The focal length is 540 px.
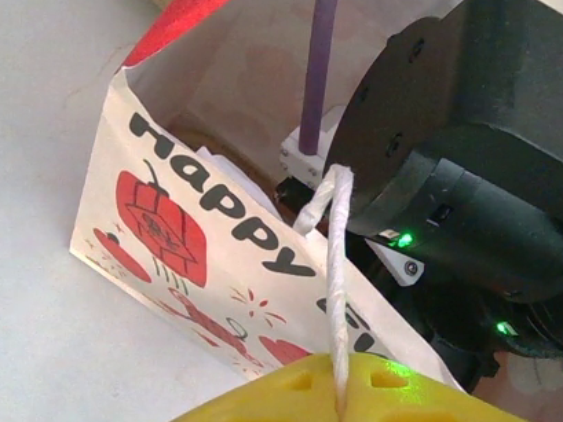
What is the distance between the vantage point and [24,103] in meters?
0.385

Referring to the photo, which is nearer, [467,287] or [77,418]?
[467,287]

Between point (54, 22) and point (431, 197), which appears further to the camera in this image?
point (54, 22)

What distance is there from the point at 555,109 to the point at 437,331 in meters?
0.138

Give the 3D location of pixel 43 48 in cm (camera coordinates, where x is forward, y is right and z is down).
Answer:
(39.8, -17.0, -11.7)

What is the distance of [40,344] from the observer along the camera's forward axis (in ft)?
1.163

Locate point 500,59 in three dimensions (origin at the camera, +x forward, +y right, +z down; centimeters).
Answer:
(10.2, 4.3, -3.0)

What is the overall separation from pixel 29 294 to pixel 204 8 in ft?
0.884

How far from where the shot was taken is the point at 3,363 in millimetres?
346

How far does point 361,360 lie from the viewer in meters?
0.088

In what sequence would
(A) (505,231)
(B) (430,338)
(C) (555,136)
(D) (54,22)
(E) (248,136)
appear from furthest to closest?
(D) (54,22) > (E) (248,136) > (B) (430,338) > (A) (505,231) > (C) (555,136)

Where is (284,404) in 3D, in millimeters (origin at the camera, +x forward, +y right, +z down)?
(75, 1, 26)

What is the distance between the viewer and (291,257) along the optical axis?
5.97 inches

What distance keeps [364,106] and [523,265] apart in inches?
2.41

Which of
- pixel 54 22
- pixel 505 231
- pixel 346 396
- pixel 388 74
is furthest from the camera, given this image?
pixel 54 22

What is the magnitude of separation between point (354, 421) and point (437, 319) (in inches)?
6.28

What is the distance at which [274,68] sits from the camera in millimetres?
261

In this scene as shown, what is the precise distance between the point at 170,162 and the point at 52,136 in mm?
269

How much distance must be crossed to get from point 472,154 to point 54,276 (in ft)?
1.064

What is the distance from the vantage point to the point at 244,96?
0.958 ft

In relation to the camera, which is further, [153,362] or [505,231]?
[153,362]

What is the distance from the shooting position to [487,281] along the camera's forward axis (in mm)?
137

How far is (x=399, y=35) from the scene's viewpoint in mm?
145
